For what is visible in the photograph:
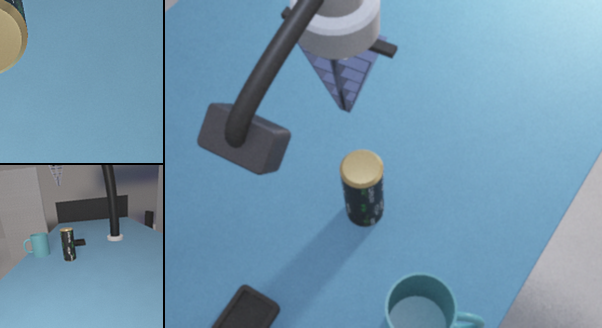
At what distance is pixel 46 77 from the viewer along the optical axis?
45.7cm

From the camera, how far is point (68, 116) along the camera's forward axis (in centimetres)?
48.5

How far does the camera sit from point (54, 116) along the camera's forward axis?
48.2cm

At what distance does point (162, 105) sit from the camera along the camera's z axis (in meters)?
0.498
